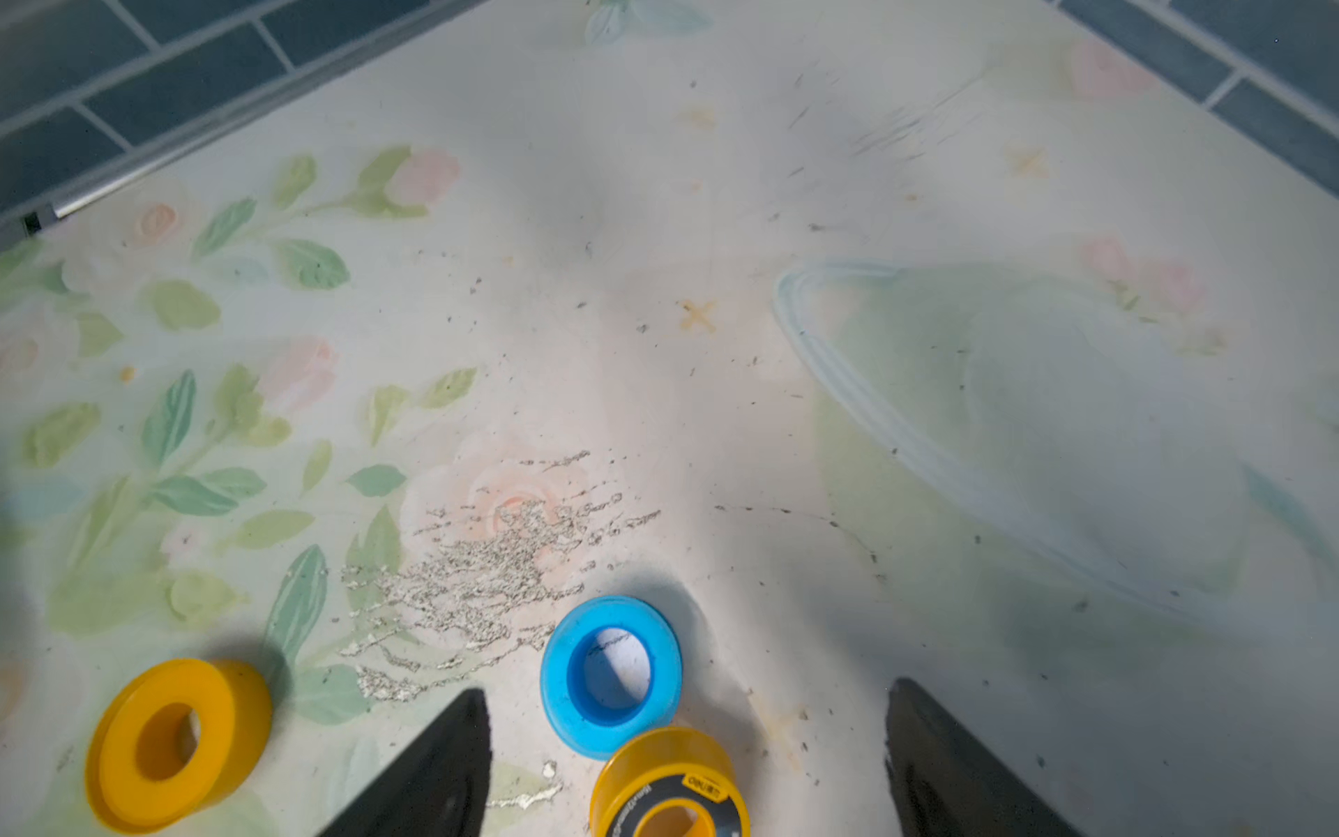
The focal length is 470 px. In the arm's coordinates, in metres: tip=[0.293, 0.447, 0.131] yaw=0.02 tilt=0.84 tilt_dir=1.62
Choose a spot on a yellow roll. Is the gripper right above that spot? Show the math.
Yellow roll: at (667, 792)
Going straight down, the gripper lands at: (684, 669)
Error right in the picture ≈ -0.006 m
Error up in the picture ≈ -0.035 m
Picture right, in the arm's axes = (cos(yaw), sin(yaw)) = (cos(0.02), sin(0.02)) = (1.000, 0.020)
Picture up, in the arm's axes = (-sin(yaw), cos(yaw)) = (-0.020, 1.000)
Move = error right * picture right + error up * picture up = -0.006 * (1.000, 0.020) + (-0.035) * (-0.020, 1.000) = (-0.005, -0.035) m
Goal = tip + move = (0.293, 0.447) + (-0.005, -0.035) = (0.288, 0.412) m
Length of the move = sqrt((-0.005)^2 + (-0.035)^2) = 0.035 m
Lined up (within 0.02 m)? 0.035 >= 0.02, so no
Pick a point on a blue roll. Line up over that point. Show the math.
Blue roll: at (593, 727)
Going straight down, the gripper lands at: (684, 669)
Error right in the picture ≈ -0.034 m
Error up in the picture ≈ -0.019 m
Picture right, in the arm's axes = (cos(yaw), sin(yaw)) = (cos(0.02), sin(0.02)) = (1.000, 0.020)
Picture up, in the arm's axes = (-sin(yaw), cos(yaw)) = (-0.020, 1.000)
Move = error right * picture right + error up * picture up = -0.034 * (1.000, 0.020) + (-0.019) * (-0.020, 1.000) = (-0.034, -0.020) m
Goal = tip + move = (0.293, 0.447) + (-0.034, -0.020) = (0.259, 0.427) m
Length of the move = sqrt((-0.034)^2 + (-0.020)^2) = 0.039 m
Lined up before moving (within 0.02 m)? 0.039 >= 0.02, so no
